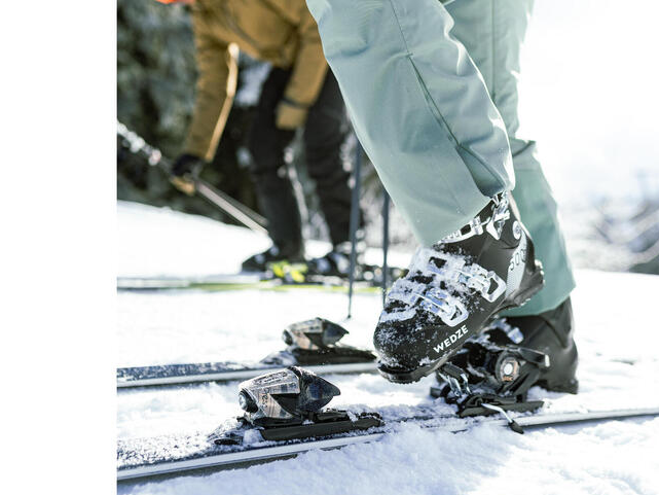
farther target (the olive green jacket, the ski at (348, 425)): The olive green jacket
distance camera to the black ski boot at (455, 292): 4.8 ft
